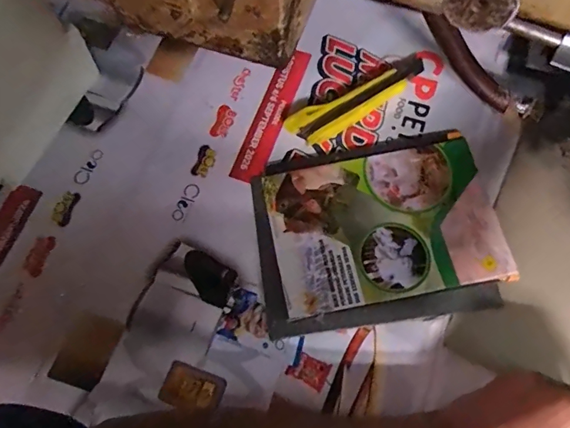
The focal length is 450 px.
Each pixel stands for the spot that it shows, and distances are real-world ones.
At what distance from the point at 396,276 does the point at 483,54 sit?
0.270 m

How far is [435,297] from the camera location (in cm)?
40.5

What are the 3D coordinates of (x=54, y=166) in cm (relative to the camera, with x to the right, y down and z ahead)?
(-23.9, -5.0, 46.2)

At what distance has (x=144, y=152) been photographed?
46.9cm

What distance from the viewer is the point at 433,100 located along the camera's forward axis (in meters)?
0.485

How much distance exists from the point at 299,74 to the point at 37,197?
306 mm

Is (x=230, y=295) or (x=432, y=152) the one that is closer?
(x=230, y=295)

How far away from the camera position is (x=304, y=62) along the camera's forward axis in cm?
50.5

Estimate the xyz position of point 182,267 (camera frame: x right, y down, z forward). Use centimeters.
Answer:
(-9.8, 5.2, 42.7)

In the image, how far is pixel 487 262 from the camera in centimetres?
41.6

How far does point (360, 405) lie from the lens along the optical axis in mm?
380

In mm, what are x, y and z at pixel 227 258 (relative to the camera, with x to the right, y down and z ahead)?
(-55, 43, 426)

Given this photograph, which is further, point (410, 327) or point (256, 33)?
point (410, 327)

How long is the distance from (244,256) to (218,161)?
0.107 metres

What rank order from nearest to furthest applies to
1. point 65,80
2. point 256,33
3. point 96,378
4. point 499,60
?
point 256,33 → point 96,378 → point 65,80 → point 499,60

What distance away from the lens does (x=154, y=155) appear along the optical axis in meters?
0.466

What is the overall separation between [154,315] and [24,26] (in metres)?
0.269

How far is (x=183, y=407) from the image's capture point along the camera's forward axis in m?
0.379

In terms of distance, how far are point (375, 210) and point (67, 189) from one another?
311 mm

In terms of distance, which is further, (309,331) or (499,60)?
(499,60)

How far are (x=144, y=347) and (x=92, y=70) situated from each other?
30.0cm

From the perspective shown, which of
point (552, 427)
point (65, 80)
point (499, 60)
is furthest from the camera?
point (499, 60)

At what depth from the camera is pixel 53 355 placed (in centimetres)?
39.9
